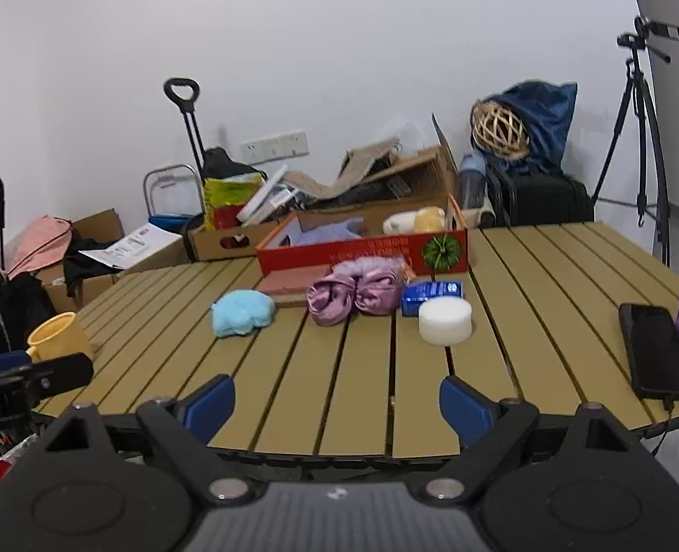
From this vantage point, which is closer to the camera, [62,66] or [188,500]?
[188,500]

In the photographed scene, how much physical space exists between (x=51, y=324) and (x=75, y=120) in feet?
4.851

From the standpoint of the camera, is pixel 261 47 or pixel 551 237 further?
pixel 261 47

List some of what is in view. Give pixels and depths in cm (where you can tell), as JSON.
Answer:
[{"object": "light blue fluffy cloth", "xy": [243, 313], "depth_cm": 47.9}, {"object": "black phone", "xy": [654, 350]}, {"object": "bundled pink satin cloth", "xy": [355, 290], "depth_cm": 48.3}, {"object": "red cardboard box", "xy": [361, 249], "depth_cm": 54.8}]

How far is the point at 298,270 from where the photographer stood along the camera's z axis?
22.45 inches

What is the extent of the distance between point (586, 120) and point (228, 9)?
1392mm

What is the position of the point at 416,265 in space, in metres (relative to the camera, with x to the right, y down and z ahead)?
(0.115, -0.016, 0.544)

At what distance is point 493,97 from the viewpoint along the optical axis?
0.993 m

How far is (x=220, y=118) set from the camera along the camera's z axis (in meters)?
1.285

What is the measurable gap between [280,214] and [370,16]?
0.850 m

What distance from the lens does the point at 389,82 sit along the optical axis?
3.735 feet

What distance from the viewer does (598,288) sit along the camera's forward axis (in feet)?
1.385

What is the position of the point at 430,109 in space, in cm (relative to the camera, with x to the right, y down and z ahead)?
(31.0, -57.3, 115.1)

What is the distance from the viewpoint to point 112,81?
1259 millimetres

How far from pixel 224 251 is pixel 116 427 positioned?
762 mm

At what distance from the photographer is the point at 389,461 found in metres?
0.262

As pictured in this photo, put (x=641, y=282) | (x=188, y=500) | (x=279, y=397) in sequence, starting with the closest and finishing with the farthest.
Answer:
(x=188, y=500) < (x=279, y=397) < (x=641, y=282)

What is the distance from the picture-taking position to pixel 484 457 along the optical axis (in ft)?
0.209
